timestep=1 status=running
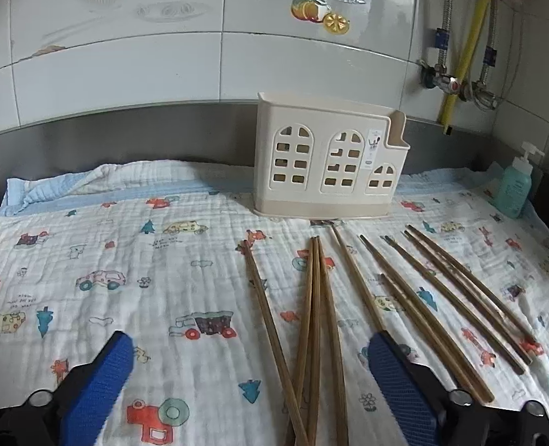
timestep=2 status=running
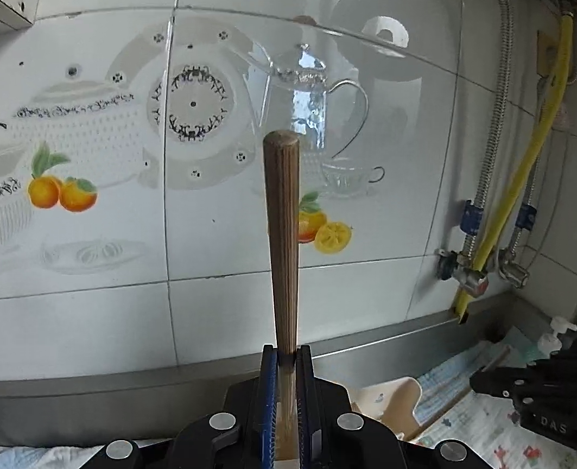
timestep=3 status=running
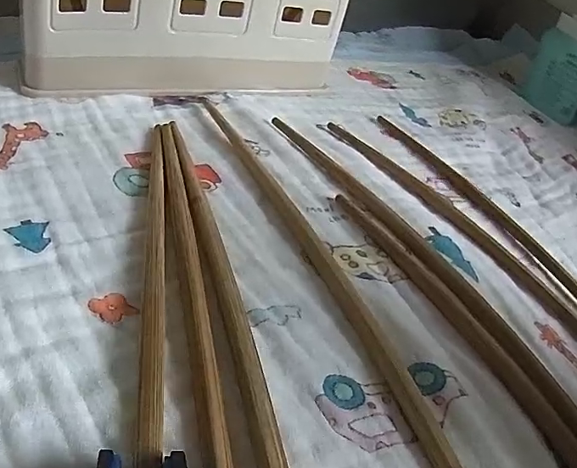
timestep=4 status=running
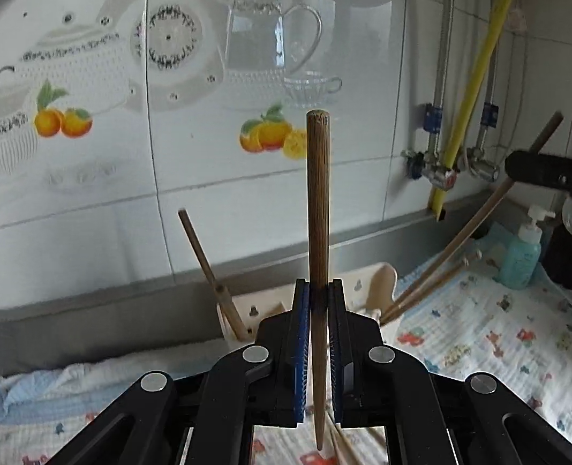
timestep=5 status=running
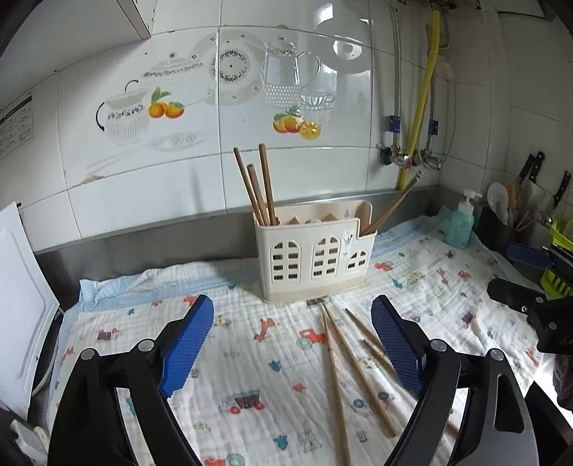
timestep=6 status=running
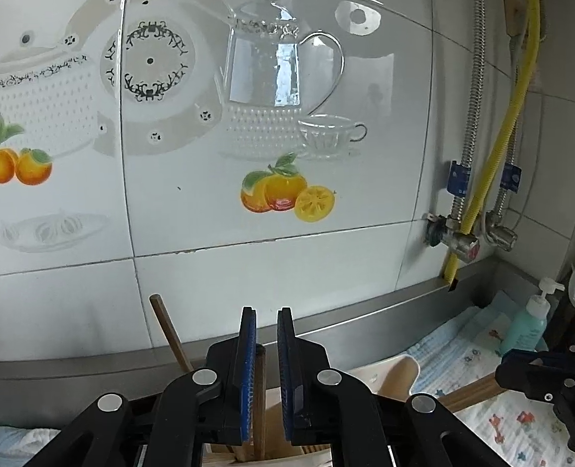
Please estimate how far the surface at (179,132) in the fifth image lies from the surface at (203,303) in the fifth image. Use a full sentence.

The surface at (203,303) in the fifth image lies at a distance from the surface at (179,132) in the fifth image of about 34.5 centimetres.

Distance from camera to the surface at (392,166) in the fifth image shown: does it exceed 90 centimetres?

No.

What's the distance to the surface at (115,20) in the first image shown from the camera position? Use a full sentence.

From the lens, the surface at (115,20) in the first image shown is about 31.5 centimetres away.

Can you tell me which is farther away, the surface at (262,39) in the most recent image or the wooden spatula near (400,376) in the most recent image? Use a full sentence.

Of the surface at (262,39) in the most recent image and the wooden spatula near (400,376) in the most recent image, the more remote from the camera is the wooden spatula near (400,376) in the most recent image.

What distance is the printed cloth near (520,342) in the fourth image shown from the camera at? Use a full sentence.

The printed cloth near (520,342) in the fourth image shown lies at roughly 40.0 centimetres from the camera.

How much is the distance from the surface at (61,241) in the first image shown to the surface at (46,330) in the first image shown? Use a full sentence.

The distance of the surface at (61,241) in the first image shown from the surface at (46,330) in the first image shown is about 13.2 centimetres.

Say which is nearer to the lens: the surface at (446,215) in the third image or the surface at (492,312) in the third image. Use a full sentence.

For the surface at (446,215) in the third image versus the surface at (492,312) in the third image, closer to the camera is the surface at (492,312) in the third image.

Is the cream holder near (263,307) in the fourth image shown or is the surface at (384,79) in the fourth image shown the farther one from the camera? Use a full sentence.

Of the cream holder near (263,307) in the fourth image shown and the surface at (384,79) in the fourth image shown, the one farther from the camera is the surface at (384,79) in the fourth image shown.

